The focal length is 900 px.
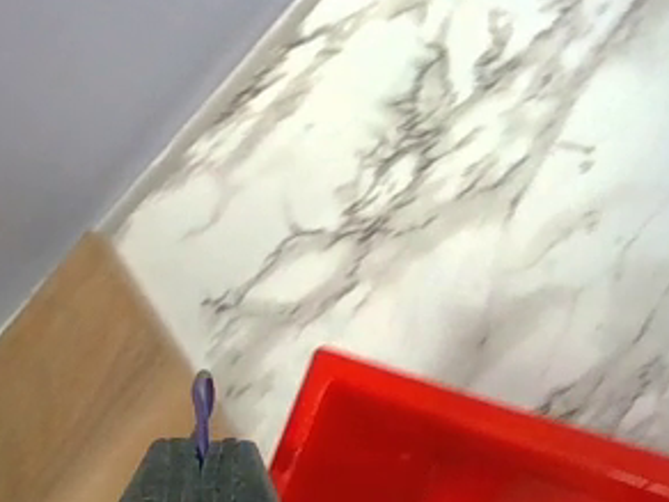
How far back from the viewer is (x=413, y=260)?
1.162 ft

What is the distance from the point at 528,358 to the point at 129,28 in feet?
0.777

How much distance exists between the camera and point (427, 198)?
362mm

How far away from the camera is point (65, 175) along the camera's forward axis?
446 mm

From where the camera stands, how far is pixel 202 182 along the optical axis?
0.433 meters

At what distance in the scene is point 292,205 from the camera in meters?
0.398

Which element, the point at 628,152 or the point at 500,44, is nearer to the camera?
the point at 628,152

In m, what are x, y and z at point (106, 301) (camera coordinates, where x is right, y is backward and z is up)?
(-0.108, -0.417, -0.024)

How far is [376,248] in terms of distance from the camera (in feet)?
1.198

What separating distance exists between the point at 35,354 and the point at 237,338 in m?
0.116

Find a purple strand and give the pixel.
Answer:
(202, 402)

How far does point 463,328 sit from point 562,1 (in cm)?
13.3

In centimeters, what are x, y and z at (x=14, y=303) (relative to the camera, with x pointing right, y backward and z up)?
(-16.8, -46.1, -2.7)

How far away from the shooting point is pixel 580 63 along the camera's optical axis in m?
0.349

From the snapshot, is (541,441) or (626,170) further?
(626,170)

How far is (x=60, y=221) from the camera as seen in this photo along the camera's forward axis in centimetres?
46.0

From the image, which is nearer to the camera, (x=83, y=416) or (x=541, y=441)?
(x=541, y=441)

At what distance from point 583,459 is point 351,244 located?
174mm
